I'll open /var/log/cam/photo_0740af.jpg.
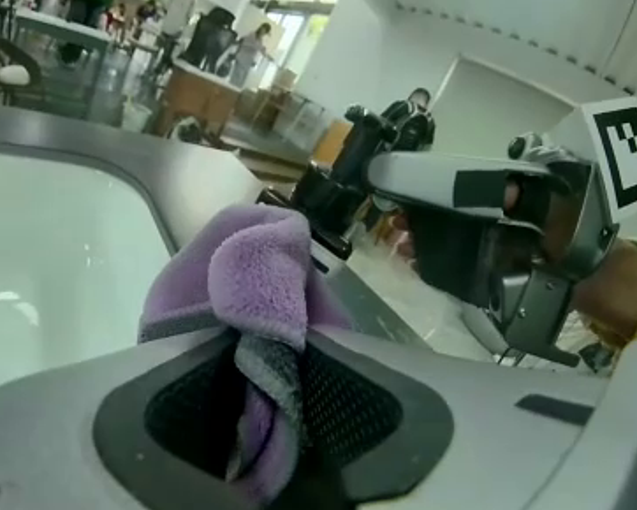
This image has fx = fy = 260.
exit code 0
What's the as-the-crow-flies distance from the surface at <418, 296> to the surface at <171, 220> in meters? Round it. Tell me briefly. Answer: 2.95 m
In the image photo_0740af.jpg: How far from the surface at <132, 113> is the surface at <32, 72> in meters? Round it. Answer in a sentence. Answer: That's roughly 1.03 m.
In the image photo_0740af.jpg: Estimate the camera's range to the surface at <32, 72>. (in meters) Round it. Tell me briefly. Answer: Looks like 0.71 m.
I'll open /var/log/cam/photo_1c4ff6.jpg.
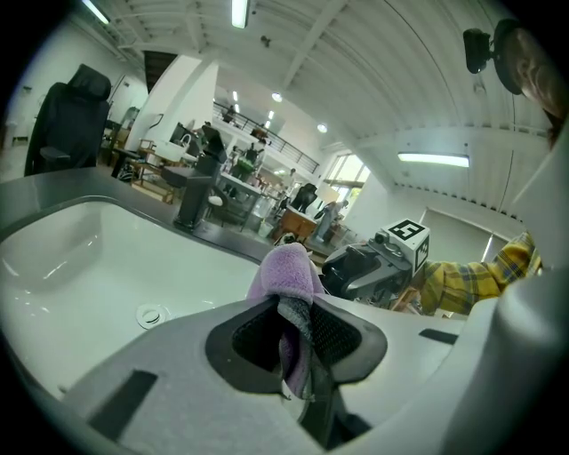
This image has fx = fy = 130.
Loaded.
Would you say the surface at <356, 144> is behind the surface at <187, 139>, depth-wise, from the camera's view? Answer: Yes
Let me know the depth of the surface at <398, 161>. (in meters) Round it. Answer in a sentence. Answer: It's about 2.41 m away.
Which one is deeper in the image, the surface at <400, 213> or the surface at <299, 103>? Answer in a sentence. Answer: The surface at <400, 213> is the farther one.
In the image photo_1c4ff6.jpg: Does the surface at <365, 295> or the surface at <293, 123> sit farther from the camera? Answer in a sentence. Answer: The surface at <293, 123> is farther.
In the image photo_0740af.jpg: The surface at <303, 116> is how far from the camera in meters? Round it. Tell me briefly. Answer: Maybe 3.78 m.
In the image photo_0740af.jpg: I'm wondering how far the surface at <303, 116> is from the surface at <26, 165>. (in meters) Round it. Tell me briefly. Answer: Just about 4.19 m.
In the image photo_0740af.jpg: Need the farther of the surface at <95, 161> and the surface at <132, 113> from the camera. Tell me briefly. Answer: Farther: the surface at <132, 113>
